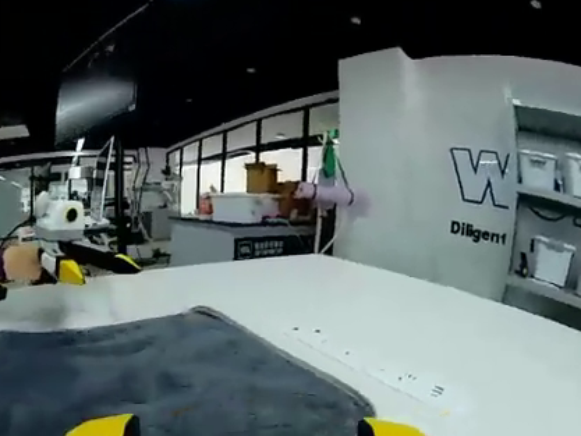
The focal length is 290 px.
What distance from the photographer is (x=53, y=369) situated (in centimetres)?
18.6

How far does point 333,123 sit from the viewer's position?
3755 mm

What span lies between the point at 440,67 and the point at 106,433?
315.5 cm

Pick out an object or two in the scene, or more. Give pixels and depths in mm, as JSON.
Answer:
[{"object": "towel", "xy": [163, 397], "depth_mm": 196}, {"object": "white power strip", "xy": [378, 369], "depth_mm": 317}]

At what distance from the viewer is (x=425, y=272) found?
7.793ft

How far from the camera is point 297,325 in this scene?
44.2 centimetres

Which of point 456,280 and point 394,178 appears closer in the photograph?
point 456,280

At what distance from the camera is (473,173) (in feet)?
7.341

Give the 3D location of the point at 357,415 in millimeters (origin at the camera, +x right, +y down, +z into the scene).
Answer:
(63, 162, 202)

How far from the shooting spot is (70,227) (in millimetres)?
358

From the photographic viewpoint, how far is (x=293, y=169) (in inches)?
167.02

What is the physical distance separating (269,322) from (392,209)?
2.369m

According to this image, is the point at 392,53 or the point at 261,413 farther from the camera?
the point at 392,53

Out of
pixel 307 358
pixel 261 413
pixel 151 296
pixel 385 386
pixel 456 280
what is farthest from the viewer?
pixel 456 280

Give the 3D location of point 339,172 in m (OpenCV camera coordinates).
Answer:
(0.434, -0.417, 2.571)

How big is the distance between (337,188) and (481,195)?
4.285 ft

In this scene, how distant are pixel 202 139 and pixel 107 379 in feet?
20.336

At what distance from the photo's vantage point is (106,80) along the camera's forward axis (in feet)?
2.231
